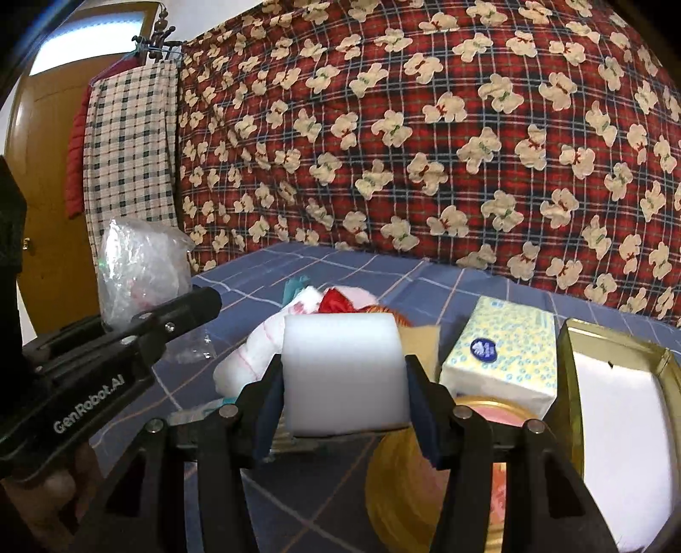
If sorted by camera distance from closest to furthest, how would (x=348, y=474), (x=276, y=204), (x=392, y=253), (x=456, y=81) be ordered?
1. (x=348, y=474)
2. (x=456, y=81)
3. (x=392, y=253)
4. (x=276, y=204)

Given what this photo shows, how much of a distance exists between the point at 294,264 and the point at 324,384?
41.8 centimetres

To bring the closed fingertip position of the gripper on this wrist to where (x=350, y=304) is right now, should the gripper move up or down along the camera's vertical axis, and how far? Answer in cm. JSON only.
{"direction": "up", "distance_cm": 2.6}

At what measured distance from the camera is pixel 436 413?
2.99 inches

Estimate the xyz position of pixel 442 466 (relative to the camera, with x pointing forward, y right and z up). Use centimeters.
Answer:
(6.2, 3.0, -5.2)

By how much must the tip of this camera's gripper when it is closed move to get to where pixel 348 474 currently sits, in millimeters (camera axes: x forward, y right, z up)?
(14, 2, -84)

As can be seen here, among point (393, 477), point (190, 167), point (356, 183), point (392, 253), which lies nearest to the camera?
point (393, 477)

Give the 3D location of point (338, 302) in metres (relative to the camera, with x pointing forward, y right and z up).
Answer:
(0.231, -0.005, -0.009)

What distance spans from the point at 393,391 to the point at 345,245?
1.674ft

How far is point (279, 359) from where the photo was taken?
11.1 centimetres

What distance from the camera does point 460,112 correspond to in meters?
0.32

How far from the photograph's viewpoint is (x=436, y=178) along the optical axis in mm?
397

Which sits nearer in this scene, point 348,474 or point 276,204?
point 348,474

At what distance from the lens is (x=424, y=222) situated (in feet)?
1.47

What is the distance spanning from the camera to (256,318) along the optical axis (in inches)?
12.71

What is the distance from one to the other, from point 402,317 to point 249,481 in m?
0.20

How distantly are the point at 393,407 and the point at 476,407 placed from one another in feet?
0.23

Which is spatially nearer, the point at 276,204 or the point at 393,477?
the point at 393,477

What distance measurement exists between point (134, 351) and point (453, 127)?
46.8cm

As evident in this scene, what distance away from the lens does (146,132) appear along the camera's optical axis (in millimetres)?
590

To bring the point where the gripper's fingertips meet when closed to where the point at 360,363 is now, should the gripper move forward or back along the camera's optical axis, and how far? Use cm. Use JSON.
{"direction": "back", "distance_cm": 2.1}

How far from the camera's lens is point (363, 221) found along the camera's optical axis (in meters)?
0.51

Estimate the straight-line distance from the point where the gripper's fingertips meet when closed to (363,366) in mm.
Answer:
24

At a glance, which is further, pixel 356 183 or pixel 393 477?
pixel 356 183

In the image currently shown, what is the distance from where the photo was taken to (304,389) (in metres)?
0.10

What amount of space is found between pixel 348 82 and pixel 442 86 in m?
0.18

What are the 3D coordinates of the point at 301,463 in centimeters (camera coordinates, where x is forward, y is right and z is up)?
(15.2, -2.9, -11.8)
